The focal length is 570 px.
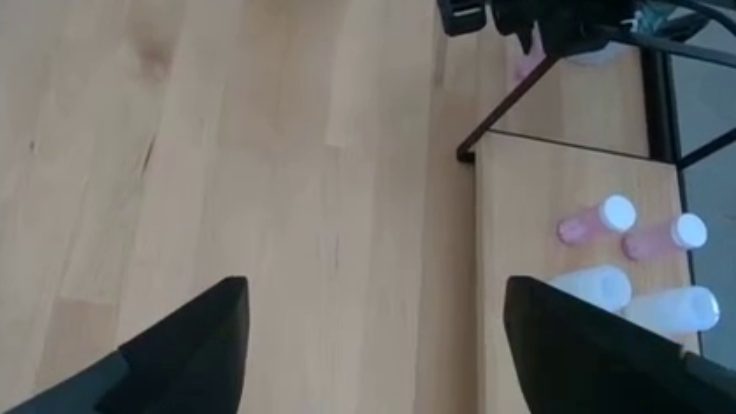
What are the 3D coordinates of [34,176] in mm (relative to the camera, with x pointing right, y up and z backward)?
(-260, 24, -418)

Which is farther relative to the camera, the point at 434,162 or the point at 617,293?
the point at 434,162

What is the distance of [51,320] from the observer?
394 millimetres

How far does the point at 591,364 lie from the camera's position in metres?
0.079

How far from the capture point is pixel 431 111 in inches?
21.56

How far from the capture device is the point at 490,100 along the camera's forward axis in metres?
0.573

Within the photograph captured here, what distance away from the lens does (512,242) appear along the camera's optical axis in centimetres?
47.9

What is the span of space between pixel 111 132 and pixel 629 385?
1.490 ft

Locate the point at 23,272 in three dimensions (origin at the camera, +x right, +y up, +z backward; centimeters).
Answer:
(-25.5, -4.9, -39.7)

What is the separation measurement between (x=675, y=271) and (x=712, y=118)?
1.696 m

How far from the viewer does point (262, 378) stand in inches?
16.90

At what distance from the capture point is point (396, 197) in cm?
50.9

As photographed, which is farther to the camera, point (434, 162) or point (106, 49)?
point (434, 162)

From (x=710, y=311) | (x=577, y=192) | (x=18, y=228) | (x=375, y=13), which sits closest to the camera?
(x=18, y=228)

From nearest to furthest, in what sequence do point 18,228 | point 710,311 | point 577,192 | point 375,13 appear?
point 18,228 → point 710,311 → point 577,192 → point 375,13

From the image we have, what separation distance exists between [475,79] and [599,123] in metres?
0.141

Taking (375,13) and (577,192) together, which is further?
(375,13)

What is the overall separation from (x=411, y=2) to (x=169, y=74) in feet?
0.837

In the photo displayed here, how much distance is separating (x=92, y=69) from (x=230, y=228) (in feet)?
0.592

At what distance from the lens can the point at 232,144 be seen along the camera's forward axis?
1.564ft

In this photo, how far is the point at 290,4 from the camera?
535 millimetres

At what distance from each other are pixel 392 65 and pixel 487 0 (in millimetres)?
113

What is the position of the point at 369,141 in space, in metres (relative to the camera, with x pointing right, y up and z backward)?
(0.000, 0.060, -0.518)
